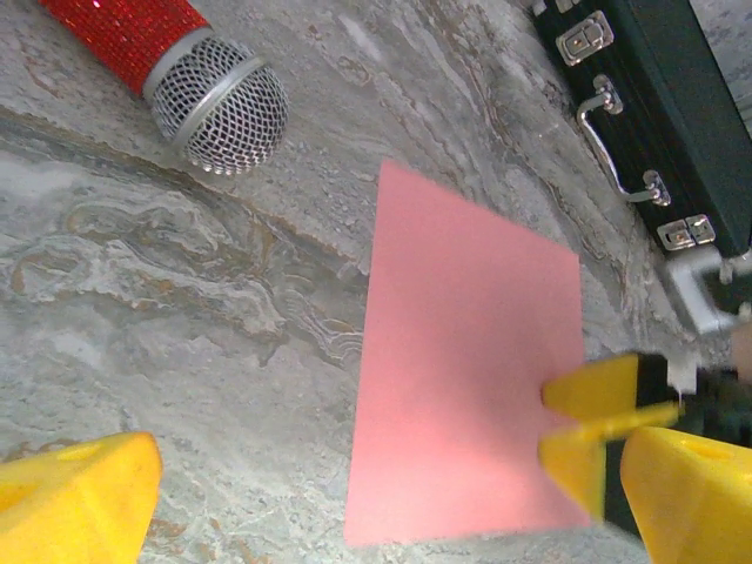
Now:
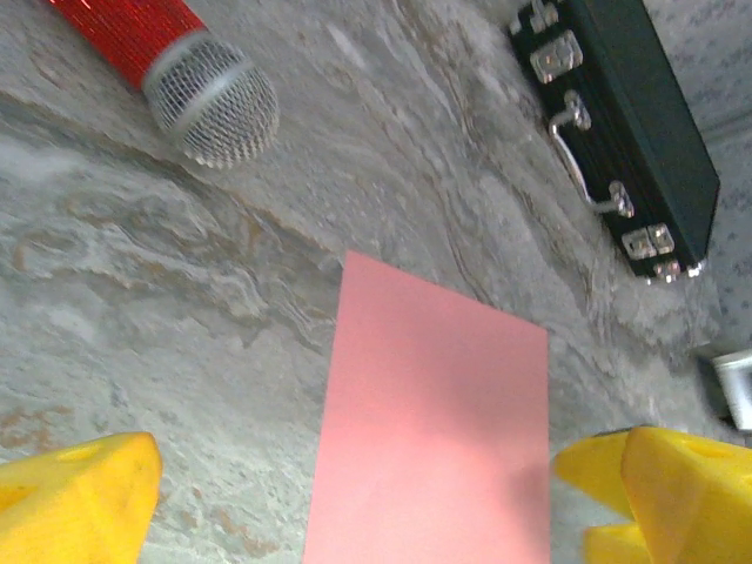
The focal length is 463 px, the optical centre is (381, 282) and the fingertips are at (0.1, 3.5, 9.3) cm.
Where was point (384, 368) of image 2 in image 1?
[412, 379]
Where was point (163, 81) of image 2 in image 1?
[164, 85]
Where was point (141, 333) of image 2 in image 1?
[151, 356]
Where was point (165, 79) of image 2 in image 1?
[165, 82]
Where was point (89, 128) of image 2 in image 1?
[90, 138]
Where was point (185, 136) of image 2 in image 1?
[188, 143]
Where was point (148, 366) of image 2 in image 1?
[159, 390]
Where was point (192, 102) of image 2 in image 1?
[195, 106]
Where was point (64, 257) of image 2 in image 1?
[66, 279]
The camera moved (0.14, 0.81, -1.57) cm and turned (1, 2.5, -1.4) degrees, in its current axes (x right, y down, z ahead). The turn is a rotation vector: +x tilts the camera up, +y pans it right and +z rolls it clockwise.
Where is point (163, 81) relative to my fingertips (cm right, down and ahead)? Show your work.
Match in image 1: (164, 85)
Lens distortion: small
Without the rotation = (164, 85) rotated by (-1, -2.5, 1.4) degrees = (145, 85)
Shift in x = 145 - 163 = -18 px
Pixels from centre = 145 - 381 = -236 px
Depth = (focal length · move right - pixels from centre · move ahead) / shift = (463 · 0.14 - (-236) · (-1.57)) / (-18) = (64.82 - 370.52) / (-18) = -305.7 / (-18) = 17.0 cm
Right of the camera ≈ -8.1 cm
Down from the camera ≈ -7.5 cm
Offset = (right, down, depth) - fingertips = (-8.1, -7.5, 17.0) - (0.1, 3.5, 9.3) = (-8.2, -11.0, 7.7) cm
Between the fingers? no
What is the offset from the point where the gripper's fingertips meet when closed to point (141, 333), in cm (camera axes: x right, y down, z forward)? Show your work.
Match in image 1: (151, 356)
Lens distortion: small
Without the rotation = (151, 356) rotated by (-1, -2.5, 1.4) degrees = (123, 360)
Shift in y = 360 - 333 = 27 px
Pixels from centre = 360 - 282 = 78 px
Depth = (focal length · move down - pixels from centre · move ahead) / shift = (463 · 0.81 - 78 · (-1.57)) / 27 = (375.03 - (-122.46)) / 27 = 497.49 / 27 = 18.4 cm
Right of the camera = (x - centre x) · depth / focal length = (141 - 381) · 18.4 / 463 = -9.5 cm
Down from the camera = (y - centre y) · depth / focal length = (333 - 282) · 18.4 / 463 = 2.0 cm
Offset = (right, down, depth) - fingertips = (-9.5, 2.0, 18.4) - (0.1, 3.5, 9.3) = (-9.6, -1.5, 9.1) cm
Between the fingers? no
